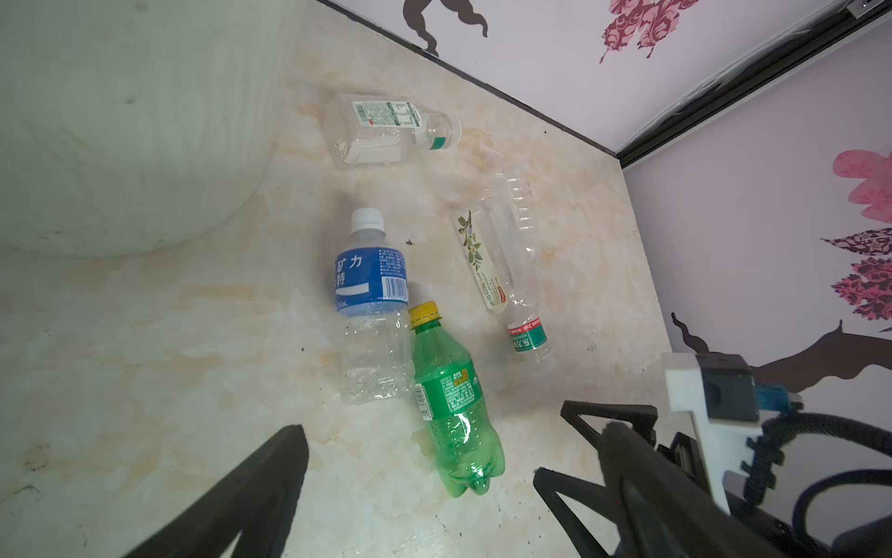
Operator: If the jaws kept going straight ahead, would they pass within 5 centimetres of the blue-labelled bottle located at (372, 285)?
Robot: Nope
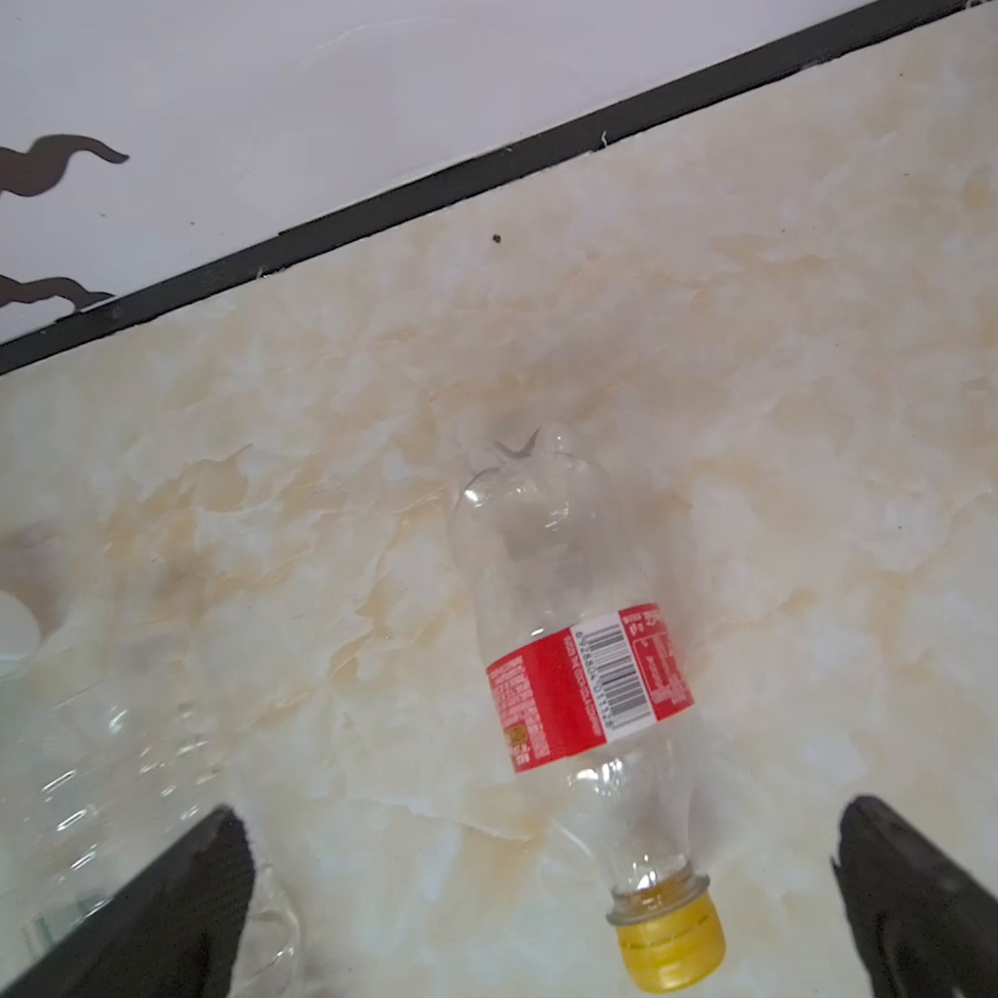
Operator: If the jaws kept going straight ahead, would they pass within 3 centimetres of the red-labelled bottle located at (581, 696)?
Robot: Nope
